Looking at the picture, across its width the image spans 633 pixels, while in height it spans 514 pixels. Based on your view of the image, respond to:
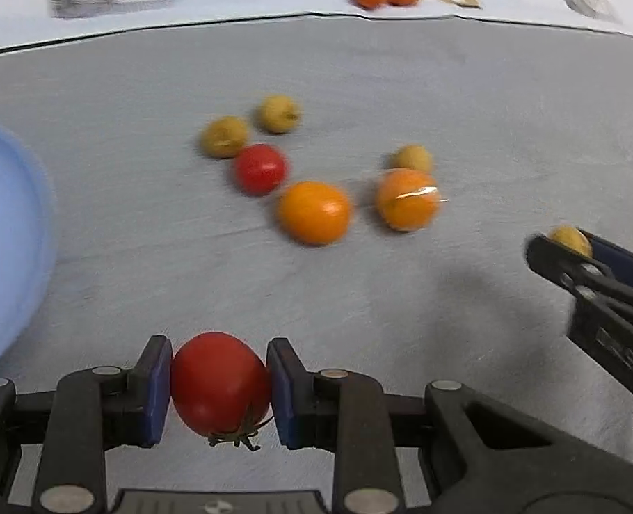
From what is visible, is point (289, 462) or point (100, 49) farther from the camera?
point (100, 49)

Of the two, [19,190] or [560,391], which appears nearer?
[19,190]

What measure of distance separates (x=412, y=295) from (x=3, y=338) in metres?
0.216

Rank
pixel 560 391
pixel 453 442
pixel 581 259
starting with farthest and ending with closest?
1. pixel 560 391
2. pixel 581 259
3. pixel 453 442

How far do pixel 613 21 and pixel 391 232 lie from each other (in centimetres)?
55.4

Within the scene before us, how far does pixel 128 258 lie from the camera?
26.7 centimetres

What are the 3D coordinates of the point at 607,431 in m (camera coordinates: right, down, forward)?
(0.182, 0.106, 0.268)

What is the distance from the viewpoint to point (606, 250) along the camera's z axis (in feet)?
0.819

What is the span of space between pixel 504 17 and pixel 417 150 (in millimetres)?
288

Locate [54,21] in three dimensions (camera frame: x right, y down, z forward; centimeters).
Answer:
(-21.1, -19.6, 35.5)

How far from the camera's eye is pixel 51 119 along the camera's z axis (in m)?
0.304

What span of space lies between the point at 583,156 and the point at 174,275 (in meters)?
0.346

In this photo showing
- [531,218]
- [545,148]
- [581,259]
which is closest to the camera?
[581,259]

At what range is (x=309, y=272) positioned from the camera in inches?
11.30

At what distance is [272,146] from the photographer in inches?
11.96

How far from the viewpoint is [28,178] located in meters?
0.250

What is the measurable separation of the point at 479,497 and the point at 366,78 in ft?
1.195

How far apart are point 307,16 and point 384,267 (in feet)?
0.814

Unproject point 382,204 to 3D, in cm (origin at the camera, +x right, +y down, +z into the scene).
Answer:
(3.9, -3.1, 30.4)

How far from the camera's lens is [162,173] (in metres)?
0.302

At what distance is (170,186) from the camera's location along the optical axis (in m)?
0.298

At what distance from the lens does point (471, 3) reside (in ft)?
1.613

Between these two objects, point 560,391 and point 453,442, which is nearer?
point 453,442
